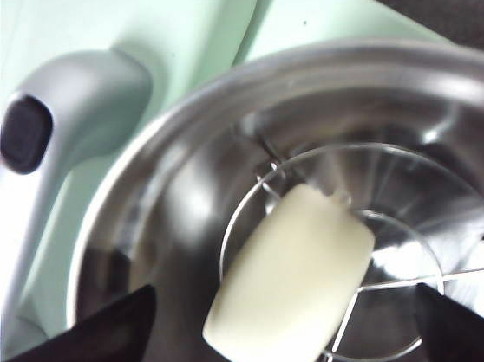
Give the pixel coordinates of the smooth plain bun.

(x=290, y=282)

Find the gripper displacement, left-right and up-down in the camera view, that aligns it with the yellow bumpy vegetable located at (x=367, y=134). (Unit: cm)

I can't spot any yellow bumpy vegetable.

